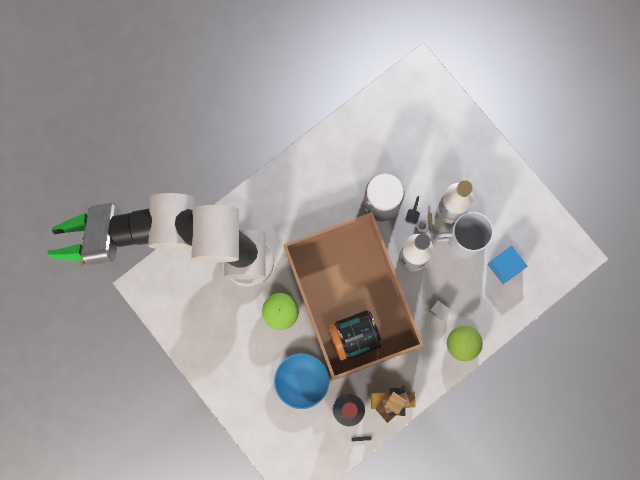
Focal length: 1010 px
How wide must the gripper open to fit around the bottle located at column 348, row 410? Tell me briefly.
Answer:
Maybe 0.06 metres.
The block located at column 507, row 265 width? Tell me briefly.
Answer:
0.06 metres
